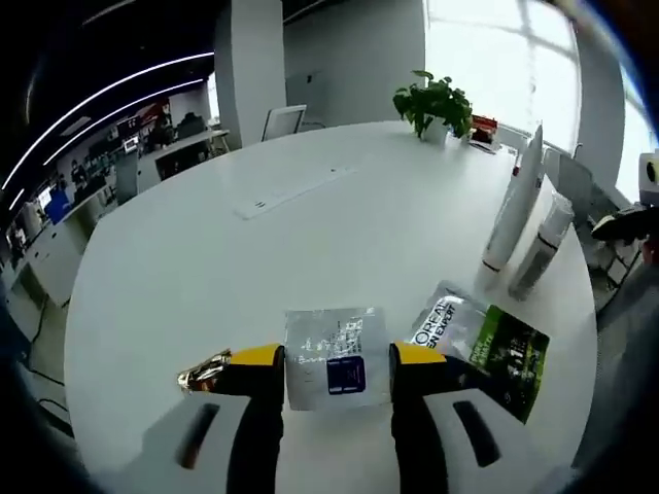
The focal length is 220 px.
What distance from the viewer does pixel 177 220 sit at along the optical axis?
359 millimetres

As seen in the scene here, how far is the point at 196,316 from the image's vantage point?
194mm

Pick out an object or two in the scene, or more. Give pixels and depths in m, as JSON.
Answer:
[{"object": "silver sachet", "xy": [330, 355], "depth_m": 0.105}]

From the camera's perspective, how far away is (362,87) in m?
2.211

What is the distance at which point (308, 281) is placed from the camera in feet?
0.769

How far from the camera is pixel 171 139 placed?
7.416 ft

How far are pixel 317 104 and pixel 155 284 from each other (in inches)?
130.50

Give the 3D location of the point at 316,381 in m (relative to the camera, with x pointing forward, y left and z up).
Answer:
(0.096, 0.009, -0.069)

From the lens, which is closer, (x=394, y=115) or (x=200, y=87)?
(x=394, y=115)

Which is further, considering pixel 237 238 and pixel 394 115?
pixel 394 115

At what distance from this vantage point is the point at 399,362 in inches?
3.28

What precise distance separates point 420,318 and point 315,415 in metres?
0.129

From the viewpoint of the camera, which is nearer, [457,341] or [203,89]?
[457,341]

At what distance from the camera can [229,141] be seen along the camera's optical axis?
7.807 feet

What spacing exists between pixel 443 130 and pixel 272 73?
2.421 m

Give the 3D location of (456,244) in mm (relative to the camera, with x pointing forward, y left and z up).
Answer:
(273, -172, 2)

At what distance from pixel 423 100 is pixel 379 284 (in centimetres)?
85.3

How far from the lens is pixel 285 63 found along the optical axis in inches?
102.00
